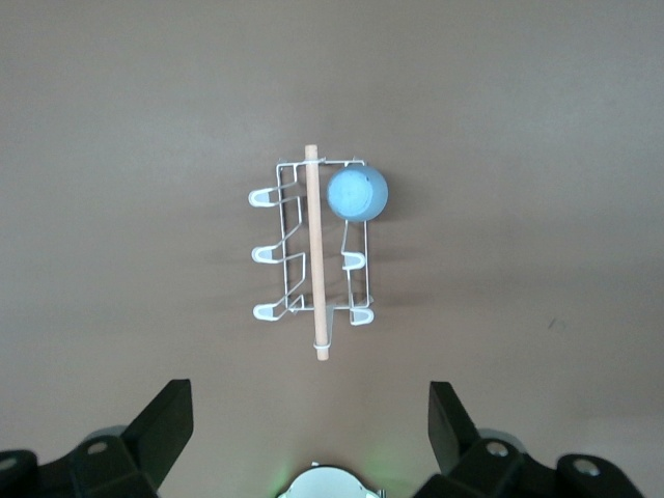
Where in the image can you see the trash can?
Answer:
I can't see the trash can here.
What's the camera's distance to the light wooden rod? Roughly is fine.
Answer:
Approximately 460 millimetres.
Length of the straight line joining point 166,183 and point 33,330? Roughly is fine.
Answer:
My estimate is 353 millimetres.
